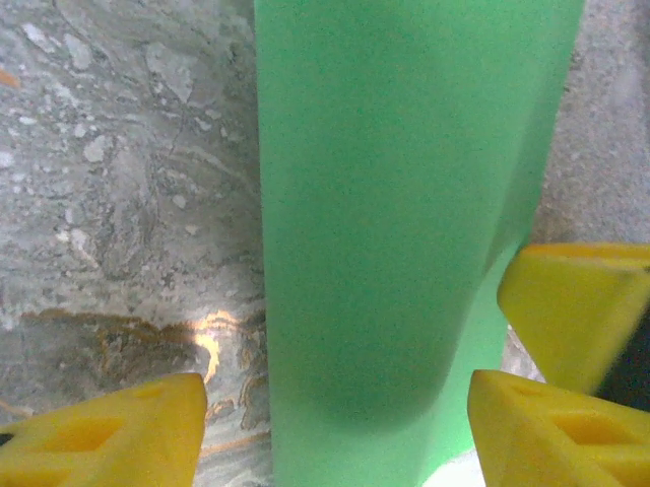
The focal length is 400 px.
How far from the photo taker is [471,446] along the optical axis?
165mm

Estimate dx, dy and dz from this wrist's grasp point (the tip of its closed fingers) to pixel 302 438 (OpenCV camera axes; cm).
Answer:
(-1.0, 2.4, 2.6)

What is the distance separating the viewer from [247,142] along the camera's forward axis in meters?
0.09

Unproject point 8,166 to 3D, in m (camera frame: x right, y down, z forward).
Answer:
(-0.059, -0.014, 0.072)

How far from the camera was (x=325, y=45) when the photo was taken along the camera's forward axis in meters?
0.08

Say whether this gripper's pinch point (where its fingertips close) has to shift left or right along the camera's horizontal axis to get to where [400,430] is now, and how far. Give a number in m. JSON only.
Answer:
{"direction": "right", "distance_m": 0.022}

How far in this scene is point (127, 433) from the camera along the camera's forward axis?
6.4 cm

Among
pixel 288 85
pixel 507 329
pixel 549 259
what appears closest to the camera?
pixel 288 85

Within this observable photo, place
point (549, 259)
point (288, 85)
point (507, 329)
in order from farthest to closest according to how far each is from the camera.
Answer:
point (507, 329) > point (549, 259) > point (288, 85)

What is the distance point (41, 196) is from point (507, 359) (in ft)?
0.52

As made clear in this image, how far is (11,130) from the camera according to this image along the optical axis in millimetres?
70

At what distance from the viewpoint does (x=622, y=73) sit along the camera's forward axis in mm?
125

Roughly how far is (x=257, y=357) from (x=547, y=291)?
0.08 metres

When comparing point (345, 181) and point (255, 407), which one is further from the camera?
point (255, 407)

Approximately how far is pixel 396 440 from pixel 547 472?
0.252 feet

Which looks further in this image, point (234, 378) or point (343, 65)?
point (234, 378)

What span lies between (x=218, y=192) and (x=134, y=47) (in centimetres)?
3.2

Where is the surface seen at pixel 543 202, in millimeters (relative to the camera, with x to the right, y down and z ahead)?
(71, -14, 132)

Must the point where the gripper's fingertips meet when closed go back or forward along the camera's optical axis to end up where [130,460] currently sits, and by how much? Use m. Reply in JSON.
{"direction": "back", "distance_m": 0.032}

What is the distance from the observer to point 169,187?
0.275 ft

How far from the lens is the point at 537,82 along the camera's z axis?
0.11 meters

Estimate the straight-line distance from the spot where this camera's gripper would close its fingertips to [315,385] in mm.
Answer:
21

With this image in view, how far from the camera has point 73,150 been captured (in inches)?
2.94

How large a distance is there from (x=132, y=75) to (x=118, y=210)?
0.088ft

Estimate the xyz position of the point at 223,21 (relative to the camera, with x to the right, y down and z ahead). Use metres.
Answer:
(-0.021, -0.043, 0.077)

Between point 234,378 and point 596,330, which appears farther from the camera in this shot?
point 234,378

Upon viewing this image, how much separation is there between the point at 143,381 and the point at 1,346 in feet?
0.10
